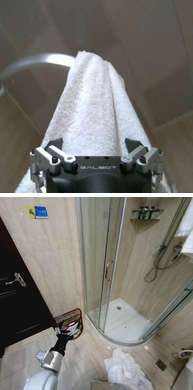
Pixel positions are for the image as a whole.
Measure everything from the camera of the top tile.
1. If you measured straight from the point at column 189, row 160 to the point at column 26, row 66 with a ruler, what would you get in inches? No need to be exact.
37
2. Which is the far one, the point at column 26, row 86 or the point at column 11, row 170?
point at column 26, row 86
3. What's the depth to the point at column 3, row 185 in inches? No need to be exact.
30
4. is the point at column 26, row 66 further away than 10in from cam
(yes/no)
Yes.
5. Guess how far the point at column 17, row 173 is from the lens. Report lengths in inches. No need to be exact.
34
6. How far is the point at column 189, row 160 from me, looking through this camera in inches? No need to be exact.
31
7. What depth does the camera see the point at column 36, row 12 at in inches? No need to be exact.
30
8. Measure how far the point at column 36, row 12 and the point at column 26, row 86 are from each other. Report lengths in inches. No need to be exact.
16
